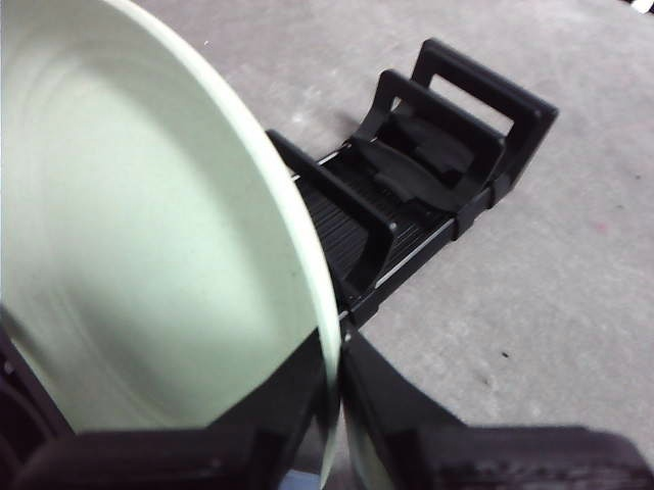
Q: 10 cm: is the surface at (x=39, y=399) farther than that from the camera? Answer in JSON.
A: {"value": true}
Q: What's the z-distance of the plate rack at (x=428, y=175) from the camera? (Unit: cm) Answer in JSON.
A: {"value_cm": 35.2}
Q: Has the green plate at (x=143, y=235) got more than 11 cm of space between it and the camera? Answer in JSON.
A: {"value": true}
